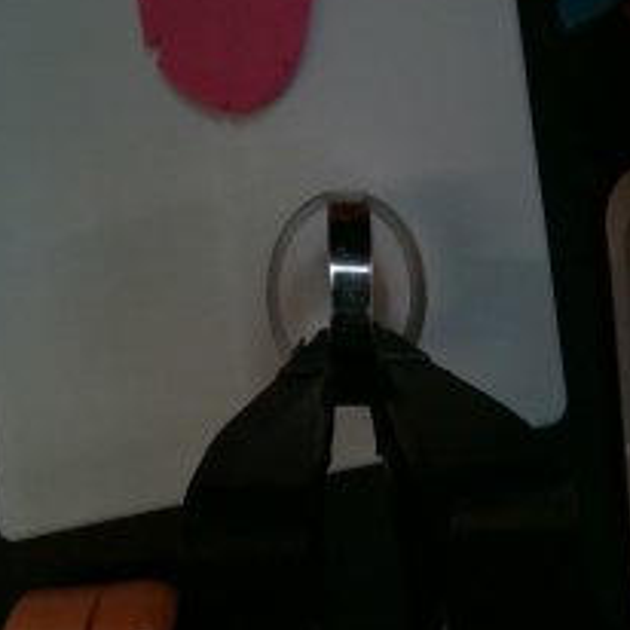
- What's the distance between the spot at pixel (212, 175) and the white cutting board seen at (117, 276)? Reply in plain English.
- A string stretched from the spot at pixel (212, 175) to the white cutting board seen at (117, 276) would measure 0.061 m.
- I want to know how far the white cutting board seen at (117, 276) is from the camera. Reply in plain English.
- Relative to the camera, the white cutting board seen at (117, 276) sits at a depth of 0.238 m.
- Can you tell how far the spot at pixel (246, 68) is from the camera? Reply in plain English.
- From the viewpoint of this photo, the spot at pixel (246, 68) is 0.220 m away.
